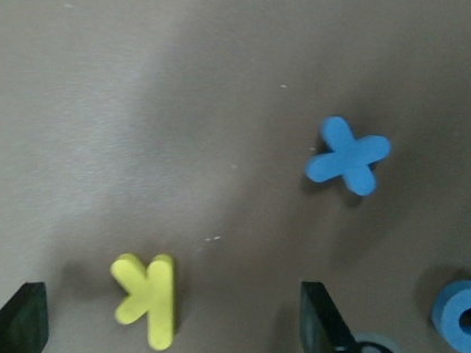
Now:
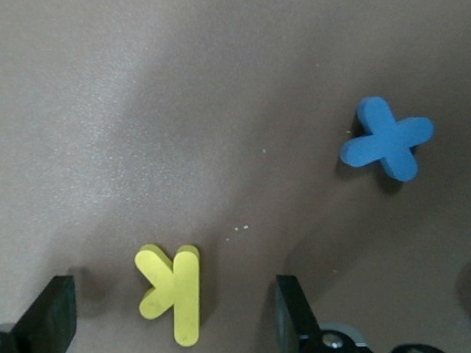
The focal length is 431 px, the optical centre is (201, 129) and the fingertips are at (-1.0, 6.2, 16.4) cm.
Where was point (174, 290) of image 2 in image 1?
[149, 297]
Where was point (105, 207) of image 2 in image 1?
[86, 218]
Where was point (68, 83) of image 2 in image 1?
[50, 102]
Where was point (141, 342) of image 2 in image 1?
[118, 346]
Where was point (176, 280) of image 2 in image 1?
[150, 288]
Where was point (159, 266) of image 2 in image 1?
[134, 274]
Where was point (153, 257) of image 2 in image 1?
[129, 265]
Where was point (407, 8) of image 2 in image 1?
[366, 33]
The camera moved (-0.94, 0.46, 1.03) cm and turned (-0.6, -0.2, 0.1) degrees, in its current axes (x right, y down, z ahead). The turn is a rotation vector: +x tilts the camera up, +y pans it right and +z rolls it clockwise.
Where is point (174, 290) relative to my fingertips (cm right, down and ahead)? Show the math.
Same point in image 1: (149, 297)
Lens distortion: small
Corrected for the turn = (149, 297) rotated by (0.6, 0.2, -0.1) degrees = (151, 292)
Disparity in x = 151 - 174 = -23 px
Pixels from centre = 151 - 201 = -50 px
Depth = (focal length · move right - pixels from centre · move ahead) / disparity = (431 · (-0.94) - (-50) · 1.03) / (-23) = (-405.14 - (-51.5)) / (-23) = -353.64 / (-23) = 15.4 cm
Right of the camera = (x - centre x) · depth / focal length = (174 - 201) · 15.4 / 431 = -1.0 cm
Down from the camera = (y - centre y) · depth / focal length = (290 - 129) · 15.4 / 431 = 5.8 cm
From the fingertips = (right, down, depth) - fingertips = (-1.0, 5.8, 15.4) - (-1.0, 6.2, 16.4) = (0.0, -0.4, -1.0) cm
Would the fingertips close on that exact spot? yes
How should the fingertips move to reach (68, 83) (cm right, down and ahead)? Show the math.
Same point in image 1: (50, 102)
Lens distortion: small
Corrected for the turn = (50, 102) rotated by (0.6, 0.2, -0.1) degrees = (52, 98)
Disparity in x = 52 - 68 = -16 px
Pixels from centre = 52 - 201 = -149 px
Depth = (focal length · move right - pixels from centre · move ahead) / disparity = (431 · (-0.94) - (-149) · 1.03) / (-16) = (-405.14 - (-153.47)) / (-16) = -251.67 / (-16) = 15.7 cm
Right of the camera = (x - centre x) · depth / focal length = (68 - 201) · 15.7 / 431 = -4.8 cm
Down from the camera = (y - centre y) · depth / focal length = (83 - 129) · 15.7 / 431 = -1.7 cm
From the fingertips = (right, down, depth) - fingertips = (-4.8, -1.7, 15.7) - (-1.0, 6.2, 16.4) = (-3.8, -7.9, -0.7) cm
Would the fingertips close on that exact spot? no
